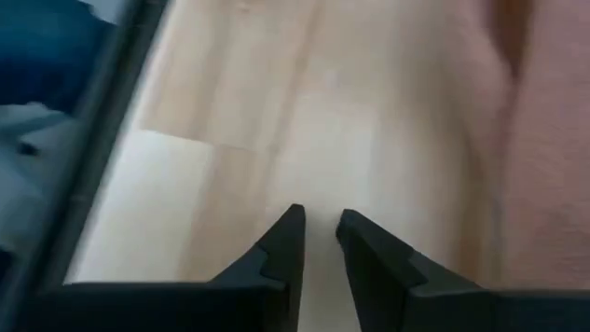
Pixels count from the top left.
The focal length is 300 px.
Input: what is distance of the point at (276, 20) to the camera
Output: ~123 millimeters.
Input: Looking at this photo, what's the depth of the point at (187, 94)?
Output: ~113 millimeters.
Input: Compute the depth of the point at (368, 36) in camera coordinates.
Output: ~124 millimeters.
